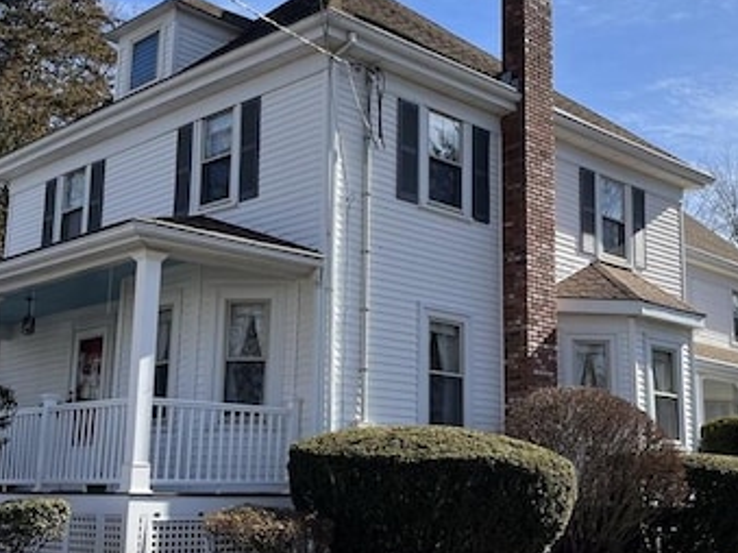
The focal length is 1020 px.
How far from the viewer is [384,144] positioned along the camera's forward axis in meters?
13.6

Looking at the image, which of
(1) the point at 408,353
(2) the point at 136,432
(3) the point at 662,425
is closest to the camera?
(2) the point at 136,432

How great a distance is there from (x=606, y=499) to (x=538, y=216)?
5.07 metres

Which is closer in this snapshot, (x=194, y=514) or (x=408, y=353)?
(x=194, y=514)

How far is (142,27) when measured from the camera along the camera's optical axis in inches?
699

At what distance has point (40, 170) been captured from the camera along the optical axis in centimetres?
1907

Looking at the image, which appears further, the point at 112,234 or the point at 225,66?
the point at 225,66

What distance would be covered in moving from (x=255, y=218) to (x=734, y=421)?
784 centimetres

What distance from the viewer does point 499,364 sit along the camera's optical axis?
574 inches

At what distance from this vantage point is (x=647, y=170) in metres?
18.2

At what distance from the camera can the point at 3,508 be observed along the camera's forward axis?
932cm

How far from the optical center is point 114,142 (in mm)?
17066

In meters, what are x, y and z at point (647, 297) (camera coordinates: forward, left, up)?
(15.99, -4.39, -0.32)

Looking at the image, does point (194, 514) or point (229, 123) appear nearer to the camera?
point (194, 514)

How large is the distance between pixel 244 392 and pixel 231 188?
2.95 metres

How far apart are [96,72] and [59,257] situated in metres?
19.6

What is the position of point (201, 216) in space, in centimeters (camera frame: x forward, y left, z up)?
(1441, 234, 84)

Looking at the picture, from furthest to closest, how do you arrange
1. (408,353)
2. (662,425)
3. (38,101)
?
1. (38,101)
2. (662,425)
3. (408,353)

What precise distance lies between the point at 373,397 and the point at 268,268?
6.83 feet

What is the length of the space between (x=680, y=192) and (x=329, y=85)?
29.7ft

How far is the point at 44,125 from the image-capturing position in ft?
87.8

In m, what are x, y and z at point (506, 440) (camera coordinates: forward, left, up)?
(9.75, -1.31, -1.57)

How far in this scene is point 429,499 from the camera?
8.88 meters
